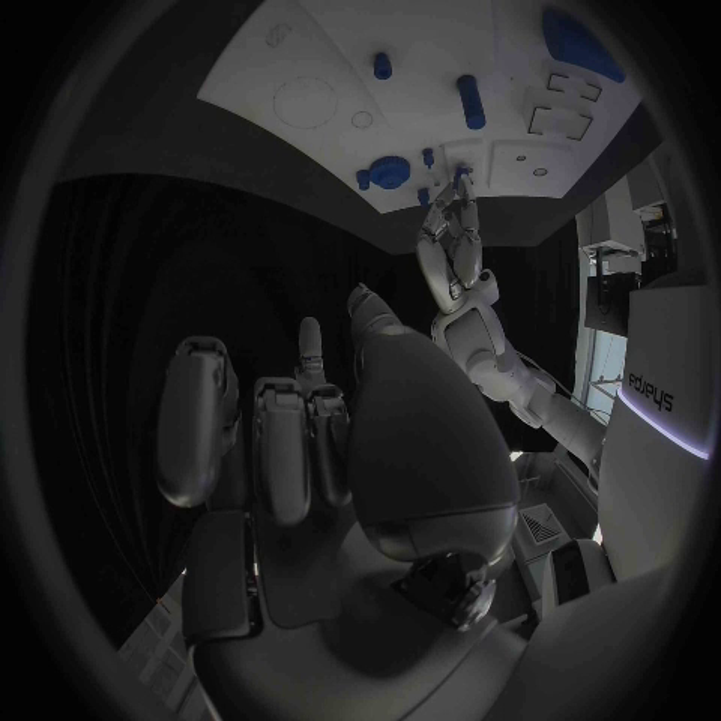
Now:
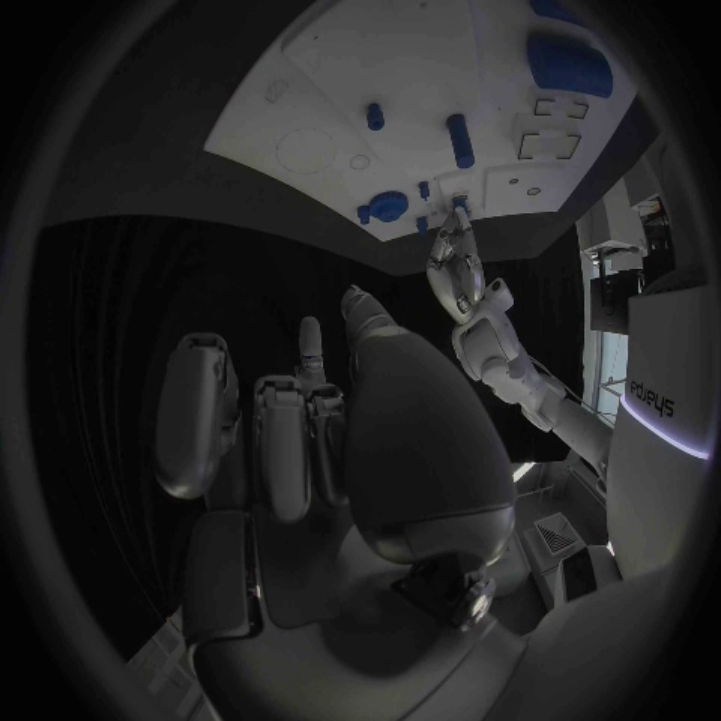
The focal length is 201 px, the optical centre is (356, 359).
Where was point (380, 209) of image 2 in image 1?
[381, 174]
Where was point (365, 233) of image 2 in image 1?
[364, 202]
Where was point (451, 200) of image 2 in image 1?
[455, 171]
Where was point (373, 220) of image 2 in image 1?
[373, 186]
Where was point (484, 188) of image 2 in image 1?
[490, 163]
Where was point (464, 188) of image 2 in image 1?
[470, 160]
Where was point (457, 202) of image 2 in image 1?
[462, 171]
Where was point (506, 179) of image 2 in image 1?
[514, 155]
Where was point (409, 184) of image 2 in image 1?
[413, 149]
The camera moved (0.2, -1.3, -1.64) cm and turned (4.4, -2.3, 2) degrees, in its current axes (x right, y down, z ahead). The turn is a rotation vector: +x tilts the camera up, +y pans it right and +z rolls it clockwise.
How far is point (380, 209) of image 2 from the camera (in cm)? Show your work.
Match in image 1: (381, 174)
Lens distortion: too large to triangulate
Depth by eye ≈ 27.3 cm
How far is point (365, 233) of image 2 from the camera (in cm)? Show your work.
Match in image 1: (364, 202)
Lens distortion: too large to triangulate
Depth by eye ≈ 40.2 cm
